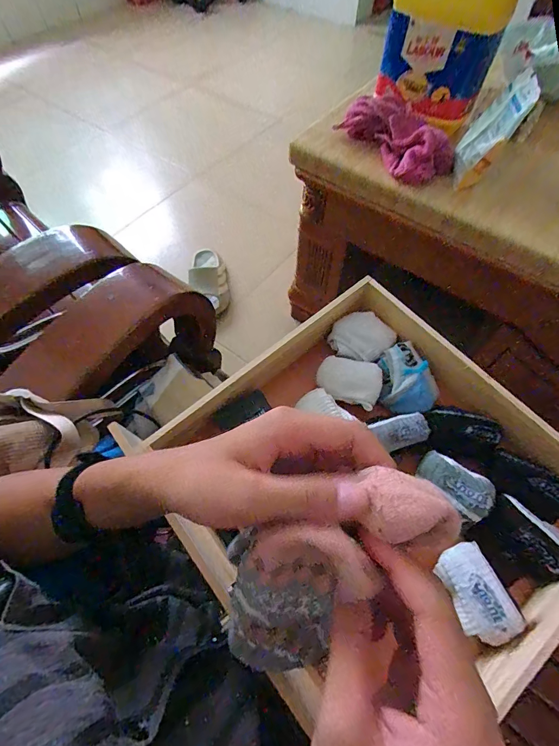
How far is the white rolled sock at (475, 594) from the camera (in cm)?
38.5
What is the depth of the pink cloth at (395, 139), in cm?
74.3
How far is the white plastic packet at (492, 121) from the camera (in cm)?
66.0
